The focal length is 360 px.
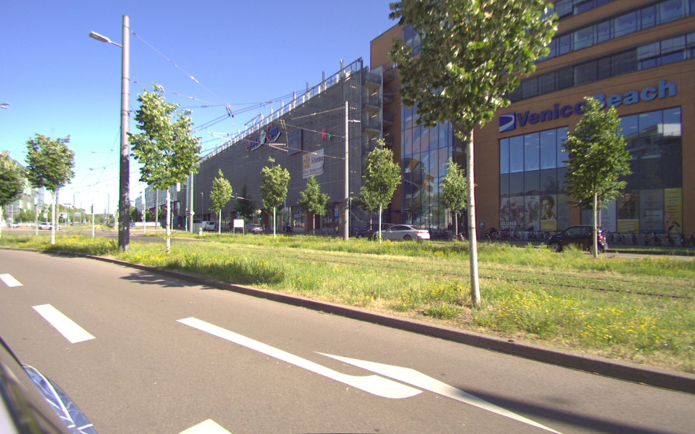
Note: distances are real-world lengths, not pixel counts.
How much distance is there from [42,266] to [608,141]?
71.4 ft

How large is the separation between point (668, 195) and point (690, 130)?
15.8 feet

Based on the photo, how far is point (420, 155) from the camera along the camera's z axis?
4254 centimetres

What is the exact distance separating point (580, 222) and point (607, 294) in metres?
28.3

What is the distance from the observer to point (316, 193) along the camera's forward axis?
44.2 metres

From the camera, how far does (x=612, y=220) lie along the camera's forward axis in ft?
99.8

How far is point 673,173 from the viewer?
90.7ft

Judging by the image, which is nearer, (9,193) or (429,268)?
(429,268)

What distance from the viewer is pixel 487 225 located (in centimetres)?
3903

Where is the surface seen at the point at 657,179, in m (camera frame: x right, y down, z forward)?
(24.76, -2.78, 28.39)

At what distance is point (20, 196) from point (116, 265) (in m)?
22.9

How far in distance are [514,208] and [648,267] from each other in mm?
26388

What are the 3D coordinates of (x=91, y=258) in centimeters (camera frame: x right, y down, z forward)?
(-980, 164, 1413)

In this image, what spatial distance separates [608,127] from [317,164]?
1800 inches

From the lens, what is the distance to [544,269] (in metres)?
12.3

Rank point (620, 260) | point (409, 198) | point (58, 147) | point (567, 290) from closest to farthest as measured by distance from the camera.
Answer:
point (567, 290) < point (620, 260) < point (58, 147) < point (409, 198)

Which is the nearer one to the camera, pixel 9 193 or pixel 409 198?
pixel 9 193

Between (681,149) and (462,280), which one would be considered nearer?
(462,280)

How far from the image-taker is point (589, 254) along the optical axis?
15009mm

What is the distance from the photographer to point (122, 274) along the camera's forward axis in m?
10.3

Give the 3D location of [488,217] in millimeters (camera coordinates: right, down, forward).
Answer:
(15764, 195, 39021)

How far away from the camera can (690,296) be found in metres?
7.84

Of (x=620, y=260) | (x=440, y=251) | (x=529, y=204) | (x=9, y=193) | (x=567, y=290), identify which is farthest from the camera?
(x=529, y=204)
